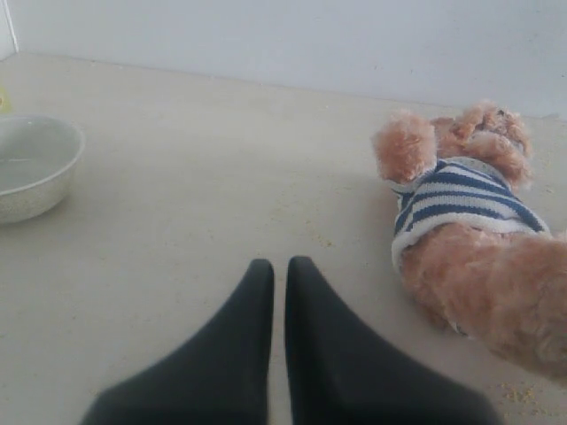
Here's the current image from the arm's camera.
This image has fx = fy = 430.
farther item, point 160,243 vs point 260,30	Point 260,30.
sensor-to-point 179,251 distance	37.0 centimeters.
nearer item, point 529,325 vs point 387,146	Point 529,325.
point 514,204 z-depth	30.2 centimeters.
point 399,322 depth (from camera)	33.0 centimeters.
